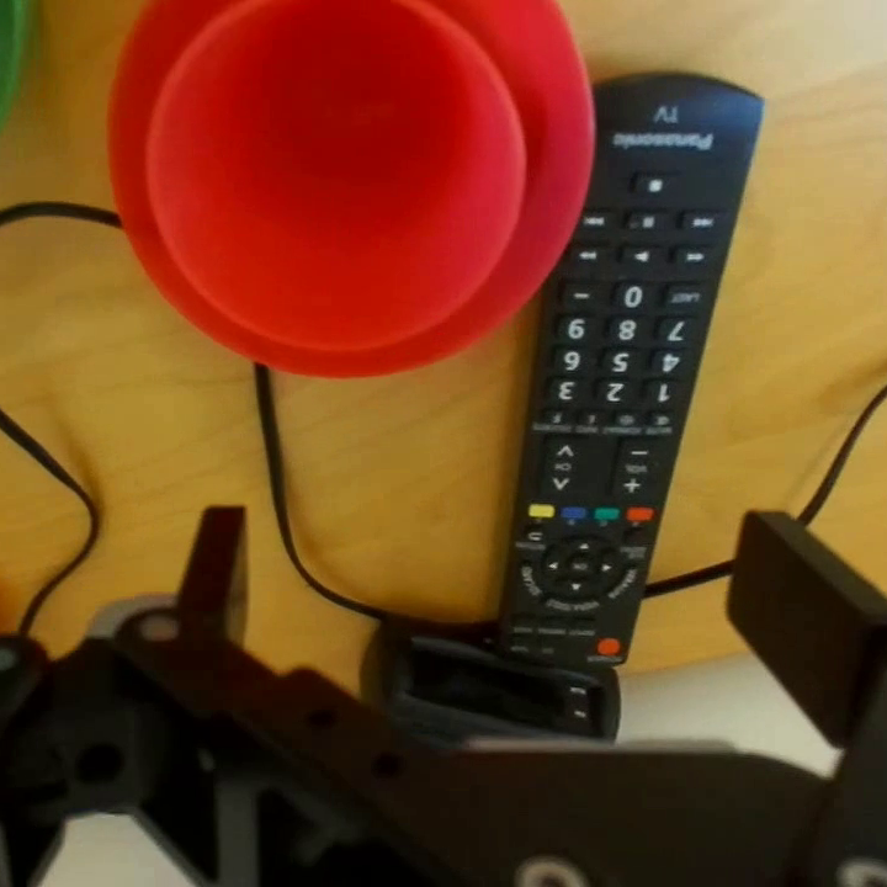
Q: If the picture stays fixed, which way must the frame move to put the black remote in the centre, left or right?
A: right
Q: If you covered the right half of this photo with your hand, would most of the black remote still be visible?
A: no
